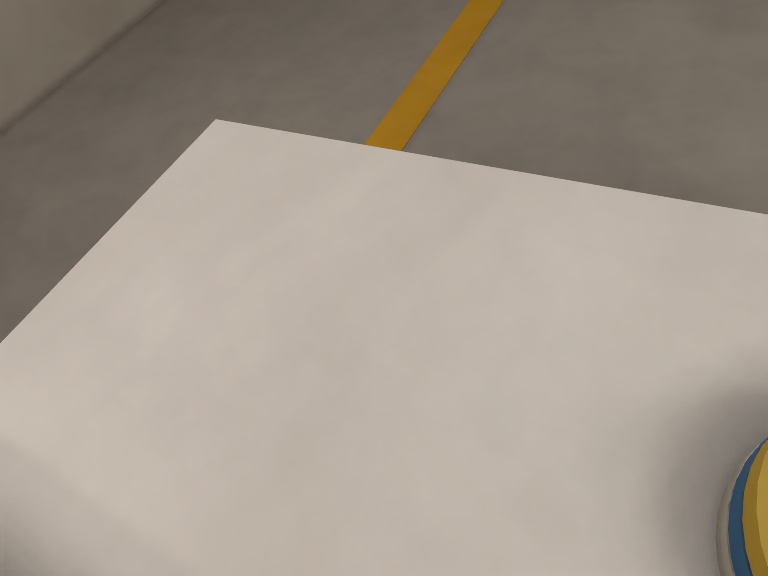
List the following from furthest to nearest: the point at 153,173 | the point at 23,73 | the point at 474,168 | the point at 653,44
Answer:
the point at 23,73, the point at 153,173, the point at 653,44, the point at 474,168

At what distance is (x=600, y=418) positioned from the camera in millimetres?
314

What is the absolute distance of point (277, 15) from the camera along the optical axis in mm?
2553

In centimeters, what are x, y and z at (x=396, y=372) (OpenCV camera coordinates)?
(0.9, 6.0, 36.3)

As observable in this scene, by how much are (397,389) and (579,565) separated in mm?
148

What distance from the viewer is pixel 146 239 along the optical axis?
0.510 metres

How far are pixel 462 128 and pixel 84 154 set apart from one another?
161.1 cm

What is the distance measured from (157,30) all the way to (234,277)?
2.917 m

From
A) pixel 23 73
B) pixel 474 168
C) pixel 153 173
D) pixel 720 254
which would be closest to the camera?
pixel 720 254

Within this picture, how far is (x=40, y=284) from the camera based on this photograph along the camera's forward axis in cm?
174.4

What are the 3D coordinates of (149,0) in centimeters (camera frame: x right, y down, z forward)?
(-134.7, -165.2, 293.1)

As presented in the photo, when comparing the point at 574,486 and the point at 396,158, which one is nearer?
the point at 574,486

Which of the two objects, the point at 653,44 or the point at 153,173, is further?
the point at 153,173

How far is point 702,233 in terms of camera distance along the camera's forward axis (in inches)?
14.73

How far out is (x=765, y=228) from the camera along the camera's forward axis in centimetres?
36.5

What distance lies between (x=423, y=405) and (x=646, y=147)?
146.0 centimetres

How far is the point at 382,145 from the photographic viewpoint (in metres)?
1.765

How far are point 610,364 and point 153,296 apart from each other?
38.1 centimetres

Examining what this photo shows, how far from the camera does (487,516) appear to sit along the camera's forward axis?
11.66 inches

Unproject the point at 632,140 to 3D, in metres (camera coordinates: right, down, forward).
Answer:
(0.744, -0.442, 1.528)

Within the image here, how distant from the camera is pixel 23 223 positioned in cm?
198.1

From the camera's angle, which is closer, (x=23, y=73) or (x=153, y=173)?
(x=153, y=173)

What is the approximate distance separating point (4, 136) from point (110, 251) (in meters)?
2.564
